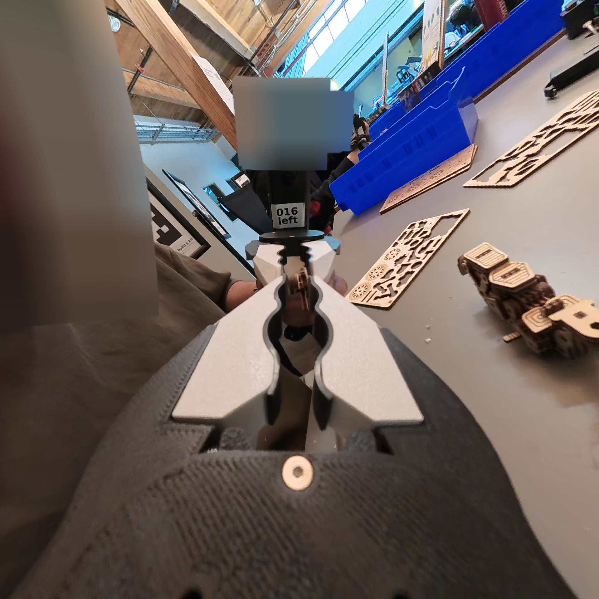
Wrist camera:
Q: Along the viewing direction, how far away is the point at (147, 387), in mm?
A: 71mm
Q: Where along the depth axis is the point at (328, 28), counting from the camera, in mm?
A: 4965mm
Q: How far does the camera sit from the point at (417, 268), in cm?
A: 28.4cm
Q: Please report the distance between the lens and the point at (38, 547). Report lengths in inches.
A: 5.2in
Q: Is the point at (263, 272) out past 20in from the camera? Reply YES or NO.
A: NO
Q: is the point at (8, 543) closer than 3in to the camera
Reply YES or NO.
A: NO
